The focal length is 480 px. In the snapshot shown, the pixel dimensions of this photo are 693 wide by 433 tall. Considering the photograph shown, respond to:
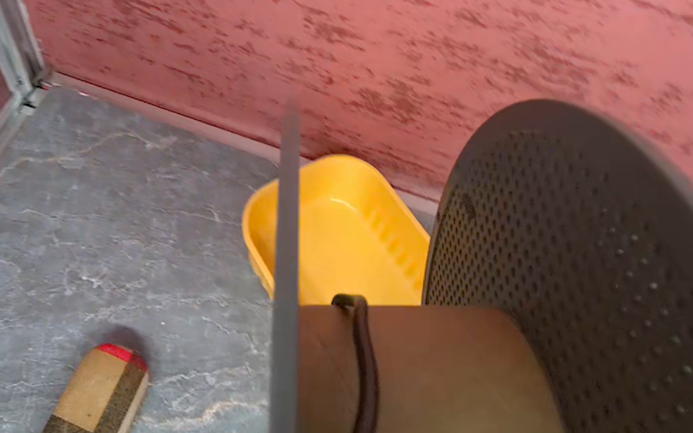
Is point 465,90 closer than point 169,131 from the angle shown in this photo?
Yes

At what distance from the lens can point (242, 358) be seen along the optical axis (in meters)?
0.46

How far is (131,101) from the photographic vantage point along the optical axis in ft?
1.85

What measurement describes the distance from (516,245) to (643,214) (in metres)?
0.04

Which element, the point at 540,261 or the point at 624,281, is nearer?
the point at 624,281

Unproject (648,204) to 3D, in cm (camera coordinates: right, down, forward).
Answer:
(5.1, -0.2, 9.2)

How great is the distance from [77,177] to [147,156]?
77 mm

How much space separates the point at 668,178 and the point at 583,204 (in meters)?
0.02

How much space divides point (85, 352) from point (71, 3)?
0.34 m

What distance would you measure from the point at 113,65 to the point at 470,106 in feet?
1.33

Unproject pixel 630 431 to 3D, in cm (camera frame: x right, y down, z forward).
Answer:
(5.0, 3.6, 9.5)

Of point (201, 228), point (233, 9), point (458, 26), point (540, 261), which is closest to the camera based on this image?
point (540, 261)

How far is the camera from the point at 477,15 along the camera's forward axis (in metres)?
0.41

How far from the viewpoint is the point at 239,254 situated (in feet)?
1.66

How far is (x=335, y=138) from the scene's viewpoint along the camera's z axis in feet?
1.88

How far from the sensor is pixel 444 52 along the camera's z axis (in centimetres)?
44.9

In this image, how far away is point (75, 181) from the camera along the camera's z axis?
496 mm

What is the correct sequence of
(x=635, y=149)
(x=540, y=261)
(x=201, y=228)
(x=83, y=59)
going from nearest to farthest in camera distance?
(x=635, y=149) → (x=540, y=261) → (x=201, y=228) → (x=83, y=59)

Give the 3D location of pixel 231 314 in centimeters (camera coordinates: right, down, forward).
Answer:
(-11.7, 9.1, 47.5)

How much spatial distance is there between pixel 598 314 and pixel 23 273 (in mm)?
496

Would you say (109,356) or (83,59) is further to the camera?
(83,59)

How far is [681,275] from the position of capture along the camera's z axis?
0.09 m

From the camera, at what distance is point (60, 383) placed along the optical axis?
0.40 m
